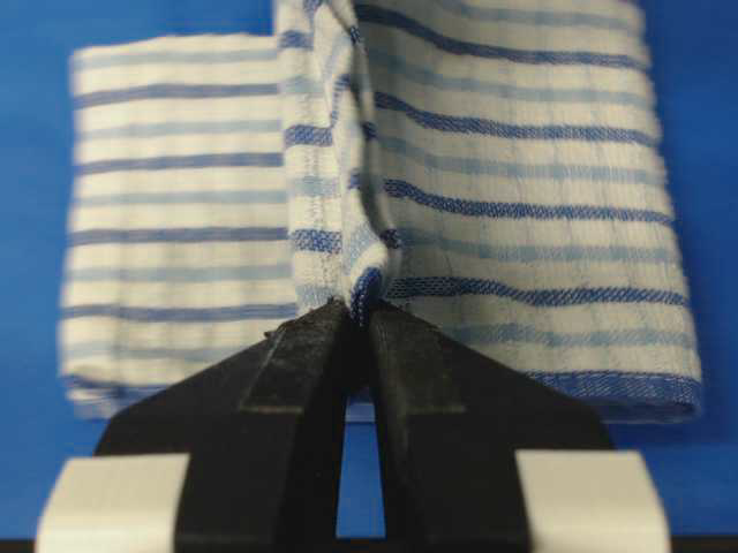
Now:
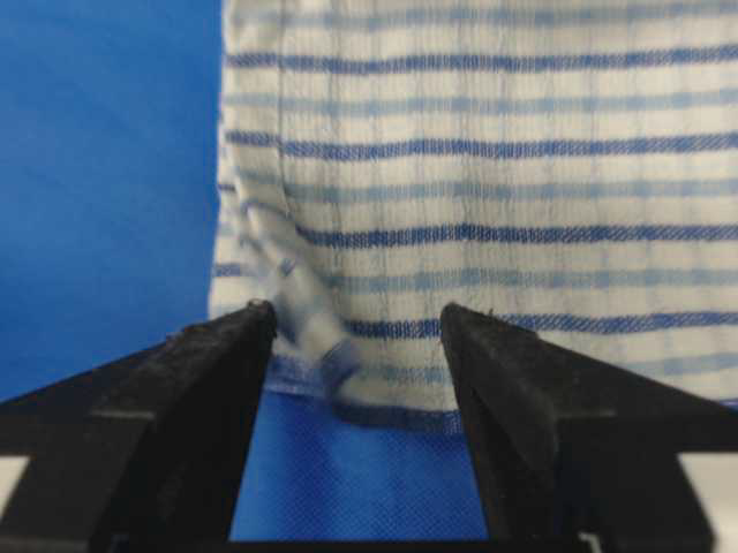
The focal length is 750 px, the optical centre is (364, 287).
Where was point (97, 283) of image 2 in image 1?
out of view
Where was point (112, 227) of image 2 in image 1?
out of view
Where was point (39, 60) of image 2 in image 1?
out of view
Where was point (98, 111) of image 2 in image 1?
out of view
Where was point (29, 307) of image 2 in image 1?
out of view
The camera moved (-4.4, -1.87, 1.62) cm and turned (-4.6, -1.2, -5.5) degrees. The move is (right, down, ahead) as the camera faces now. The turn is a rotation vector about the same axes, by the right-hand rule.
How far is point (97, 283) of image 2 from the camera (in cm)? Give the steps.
Match in image 1: out of view, so can't triangulate
Depth by eye: about 22.6 cm
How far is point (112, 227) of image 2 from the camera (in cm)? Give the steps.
Match in image 1: out of view, so can't triangulate
Depth by eye: about 23.0 cm
